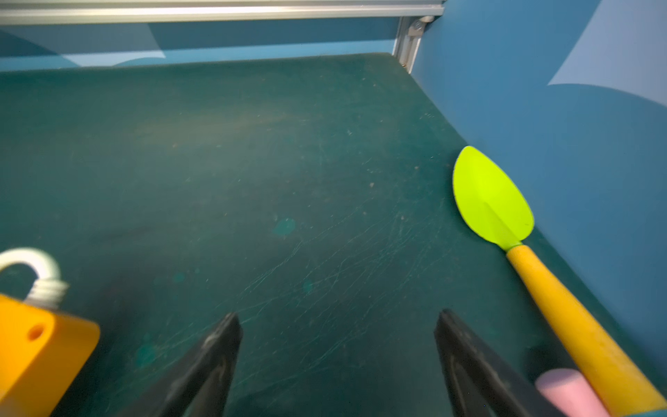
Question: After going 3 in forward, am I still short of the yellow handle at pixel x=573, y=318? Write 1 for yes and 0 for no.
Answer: 0

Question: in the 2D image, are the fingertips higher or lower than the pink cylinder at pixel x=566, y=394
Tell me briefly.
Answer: In the 2D image, the fingertips appear higher than the pink cylinder at pixel x=566, y=394.

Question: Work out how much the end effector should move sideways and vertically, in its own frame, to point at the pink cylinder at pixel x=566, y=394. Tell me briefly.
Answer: Move 5.4 in to the right and 2.8 in down.

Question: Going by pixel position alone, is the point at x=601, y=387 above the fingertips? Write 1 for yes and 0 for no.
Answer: 0.

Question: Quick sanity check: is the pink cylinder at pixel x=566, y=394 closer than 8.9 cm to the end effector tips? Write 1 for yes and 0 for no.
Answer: 0

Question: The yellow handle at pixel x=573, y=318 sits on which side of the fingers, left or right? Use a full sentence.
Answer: With respect to the fingers, the yellow handle at pixel x=573, y=318 is located on the right.

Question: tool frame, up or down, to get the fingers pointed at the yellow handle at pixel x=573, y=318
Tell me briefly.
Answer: The gripper should go down.

